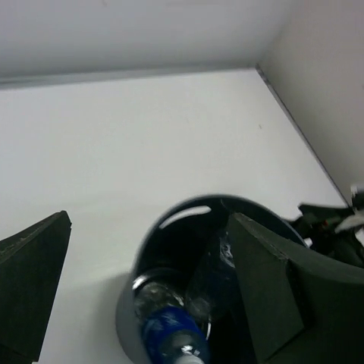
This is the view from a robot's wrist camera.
Estimate how far the blue-labelled bottle at (170, 334) sits to the left or right of the gripper tips.
Answer: Close to 0.016 m to the right.
How far does the camera sit from the blue-labelled bottle at (170, 334)?
Answer: It's about 0.324 m away.
